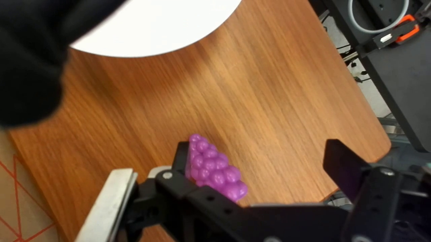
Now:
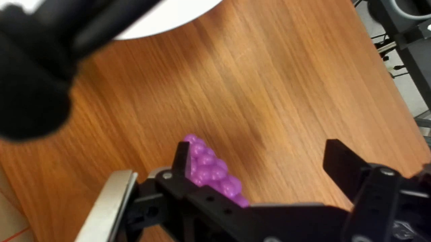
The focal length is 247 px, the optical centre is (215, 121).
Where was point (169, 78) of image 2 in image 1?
[173, 87]
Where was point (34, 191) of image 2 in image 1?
[59, 190]
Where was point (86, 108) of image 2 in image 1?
[103, 115]
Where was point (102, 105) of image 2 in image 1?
[117, 112]
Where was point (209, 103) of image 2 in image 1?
[208, 107]
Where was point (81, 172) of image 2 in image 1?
[101, 171]
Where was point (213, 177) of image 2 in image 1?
[217, 167]
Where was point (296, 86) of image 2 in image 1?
[280, 90]
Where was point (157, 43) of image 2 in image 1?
[163, 59]
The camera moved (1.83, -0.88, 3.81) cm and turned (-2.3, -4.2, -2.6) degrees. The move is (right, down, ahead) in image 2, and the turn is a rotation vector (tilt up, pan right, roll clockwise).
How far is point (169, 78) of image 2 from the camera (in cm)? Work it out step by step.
Match in image 1: (173, 87)
Lens distortion: small
With the camera's turn undone = (173, 87) rotated by (2.3, 4.2, 2.6) degrees = (193, 76)
Parallax in x = 193 - 169 = 24 px
Pixels from centre = 193 - 215 = -22 px
Depth = (focal length · move right - pixels from centre · move ahead) / parallax = (247 · 1.83 - (-22) · 3.81) / 24 = (452.01 - (-83.82)) / 24 = 535.83 / 24 = 22.3 cm
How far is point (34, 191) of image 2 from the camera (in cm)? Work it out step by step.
Match in image 1: (59, 190)
Lens distortion: small
With the camera's turn undone = (59, 190) rotated by (2.3, 4.2, 2.6) degrees = (82, 170)
Parallax in x = 82 - 34 = 48 px
Pixels from centre = 82 - 215 = -133 px
Depth = (focal length · move right - pixels from centre · move ahead) / parallax = (247 · 1.83 - (-133) · 3.81) / 48 = (452.01 - (-506.73)) / 48 = 958.74 / 48 = 20.0 cm
